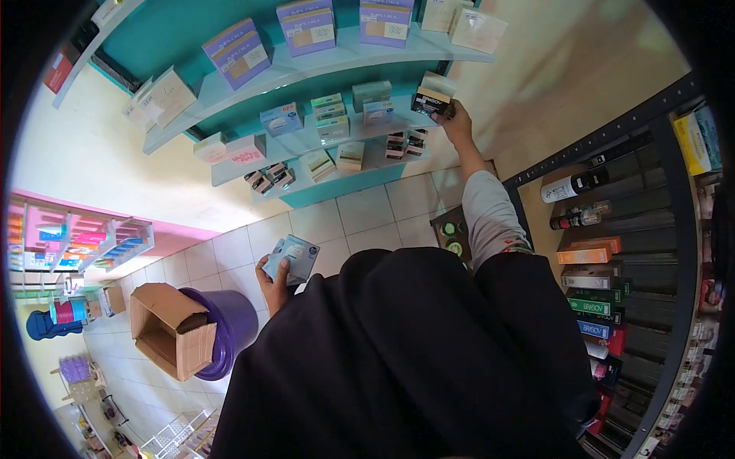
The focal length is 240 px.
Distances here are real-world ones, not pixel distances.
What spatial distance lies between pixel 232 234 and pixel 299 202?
519mm

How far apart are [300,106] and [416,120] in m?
0.278

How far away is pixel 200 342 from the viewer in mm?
748

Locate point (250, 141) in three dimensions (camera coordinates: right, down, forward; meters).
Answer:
(-0.242, -0.196, 0.407)

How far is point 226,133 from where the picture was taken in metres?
0.466

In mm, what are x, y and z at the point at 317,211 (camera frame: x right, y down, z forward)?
(-307, -156, 1365)

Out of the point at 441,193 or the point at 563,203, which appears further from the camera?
the point at 441,193

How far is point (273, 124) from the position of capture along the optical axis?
0.433 metres

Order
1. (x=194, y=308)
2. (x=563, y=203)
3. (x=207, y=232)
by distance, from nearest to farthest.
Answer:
(x=563, y=203) → (x=194, y=308) → (x=207, y=232)

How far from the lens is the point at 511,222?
32.4cm

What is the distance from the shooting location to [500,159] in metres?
1.268

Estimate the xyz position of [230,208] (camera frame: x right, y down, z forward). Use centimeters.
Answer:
(-67.4, -14.3, 100.0)

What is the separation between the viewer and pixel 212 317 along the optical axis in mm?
854

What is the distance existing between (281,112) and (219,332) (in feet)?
3.175

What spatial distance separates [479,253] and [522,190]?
0.316 m

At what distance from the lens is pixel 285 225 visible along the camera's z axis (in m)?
1.348

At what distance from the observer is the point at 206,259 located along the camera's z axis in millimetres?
1301

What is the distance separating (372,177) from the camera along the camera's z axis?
1.359 m

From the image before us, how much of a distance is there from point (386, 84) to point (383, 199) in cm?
95.6

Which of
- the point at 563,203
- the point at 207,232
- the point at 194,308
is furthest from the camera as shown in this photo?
the point at 207,232

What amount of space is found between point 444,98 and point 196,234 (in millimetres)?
1599

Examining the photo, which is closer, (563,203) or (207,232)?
(563,203)
